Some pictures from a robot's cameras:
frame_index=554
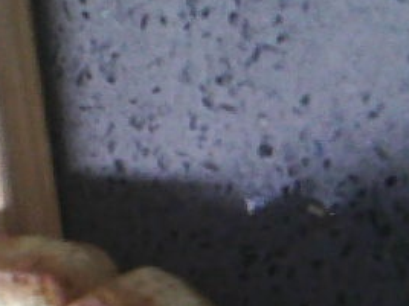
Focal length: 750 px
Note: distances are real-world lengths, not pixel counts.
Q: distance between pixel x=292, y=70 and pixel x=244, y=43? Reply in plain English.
Pixel x=244, y=43 lies at a distance from pixel x=292, y=70 of about 0.010m.
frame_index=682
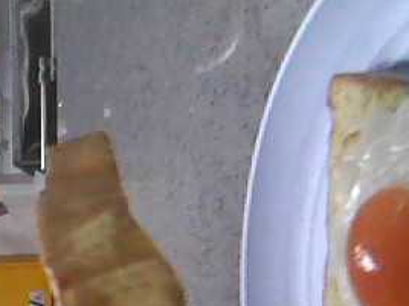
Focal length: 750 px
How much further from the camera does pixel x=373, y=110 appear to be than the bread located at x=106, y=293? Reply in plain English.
Pixel x=373, y=110 sits deeper in the scene than the bread located at x=106, y=293, by 0.134m.
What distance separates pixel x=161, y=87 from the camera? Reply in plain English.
From the look of it, pixel x=161, y=87 is 0.523m from the camera.
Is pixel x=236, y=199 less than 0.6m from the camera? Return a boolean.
true
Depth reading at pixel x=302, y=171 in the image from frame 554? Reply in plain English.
Seen from the camera, pixel x=302, y=171 in the image from frame 554 lies at a depth of 0.129m.
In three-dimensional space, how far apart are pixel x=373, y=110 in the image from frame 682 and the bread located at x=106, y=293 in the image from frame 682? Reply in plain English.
A straight line from pixel x=373, y=110 in the image from frame 682 to the bread located at x=106, y=293 in the image from frame 682 would be 0.152m long.
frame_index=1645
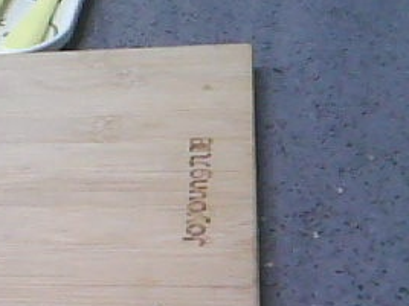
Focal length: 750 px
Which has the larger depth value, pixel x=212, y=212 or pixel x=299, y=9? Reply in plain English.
Measured from the camera, the farther of pixel x=212, y=212 and pixel x=299, y=9 is pixel x=299, y=9.
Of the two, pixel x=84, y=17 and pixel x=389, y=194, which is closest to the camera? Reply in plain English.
Of pixel x=84, y=17 and pixel x=389, y=194, the camera is closer to pixel x=389, y=194.
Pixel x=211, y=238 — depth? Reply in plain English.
Pixel x=211, y=238 sits 0.293m from the camera.
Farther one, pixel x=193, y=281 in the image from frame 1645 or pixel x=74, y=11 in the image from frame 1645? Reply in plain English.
Ranking pixel x=193, y=281 in the image from frame 1645 and pixel x=74, y=11 in the image from frame 1645 by depth, the farther comes out as pixel x=74, y=11 in the image from frame 1645.
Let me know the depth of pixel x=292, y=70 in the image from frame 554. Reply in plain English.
Pixel x=292, y=70 in the image from frame 554 is at a depth of 0.128m.
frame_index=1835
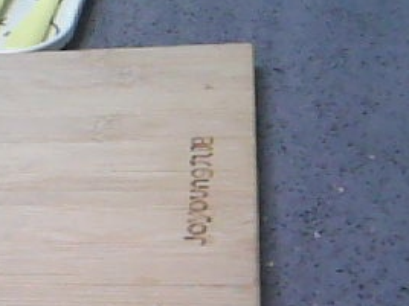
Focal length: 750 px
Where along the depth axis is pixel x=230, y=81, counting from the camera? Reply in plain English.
Pixel x=230, y=81 has a depth from the camera of 0.382m.
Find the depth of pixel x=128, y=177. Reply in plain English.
Seen from the camera, pixel x=128, y=177 lies at a depth of 0.325m.
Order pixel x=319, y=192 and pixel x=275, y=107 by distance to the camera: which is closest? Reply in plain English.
Of pixel x=319, y=192 and pixel x=275, y=107, nearest the camera position is pixel x=319, y=192.
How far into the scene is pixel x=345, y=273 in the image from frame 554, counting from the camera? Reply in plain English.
From the look of it, pixel x=345, y=273 in the image from frame 554 is 0.128m from the camera.
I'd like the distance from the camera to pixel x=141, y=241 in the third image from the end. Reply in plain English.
Pixel x=141, y=241 in the third image from the end sits 0.111m from the camera.
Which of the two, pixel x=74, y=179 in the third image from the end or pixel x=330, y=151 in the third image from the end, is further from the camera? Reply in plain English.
Looking at pixel x=74, y=179 in the third image from the end and pixel x=330, y=151 in the third image from the end, the one further back is pixel x=330, y=151 in the third image from the end.
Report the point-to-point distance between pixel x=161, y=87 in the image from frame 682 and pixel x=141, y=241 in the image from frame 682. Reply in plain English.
The real-world distance between pixel x=161, y=87 in the image from frame 682 and pixel x=141, y=241 in the image from frame 682 is approximately 0.416m.
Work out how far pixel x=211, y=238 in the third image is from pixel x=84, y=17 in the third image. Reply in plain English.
From pixel x=211, y=238 in the third image to pixel x=84, y=17 in the third image it is 0.238m.
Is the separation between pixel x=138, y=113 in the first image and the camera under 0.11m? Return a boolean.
false
